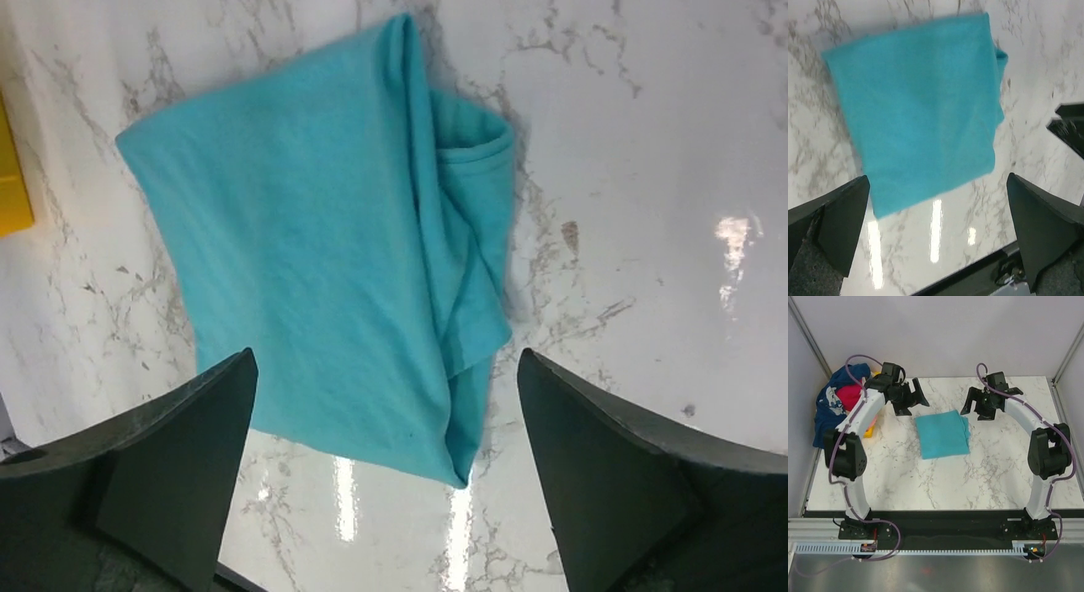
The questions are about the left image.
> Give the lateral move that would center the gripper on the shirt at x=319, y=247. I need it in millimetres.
I need to move sideways to line up with the shirt at x=319, y=247, and the move is 35 millimetres to the left.
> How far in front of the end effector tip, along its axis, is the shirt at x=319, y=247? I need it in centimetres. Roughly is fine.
The fingertips would draw level with the shirt at x=319, y=247 after a forward move of 10 centimetres.
